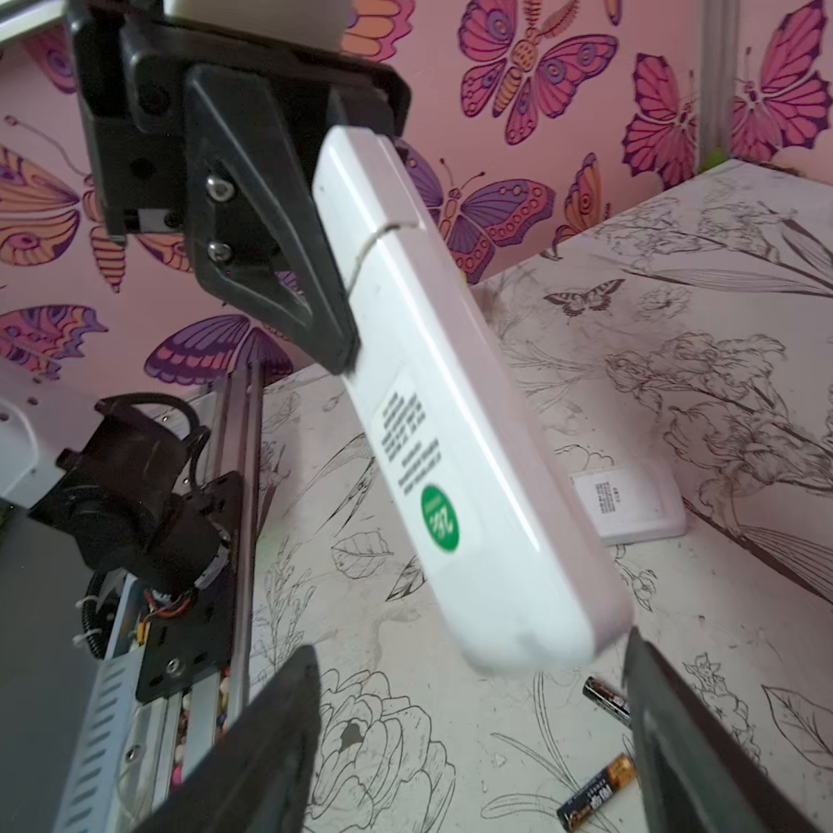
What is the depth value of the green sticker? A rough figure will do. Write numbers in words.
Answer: eleven centimetres
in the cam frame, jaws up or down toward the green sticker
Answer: up
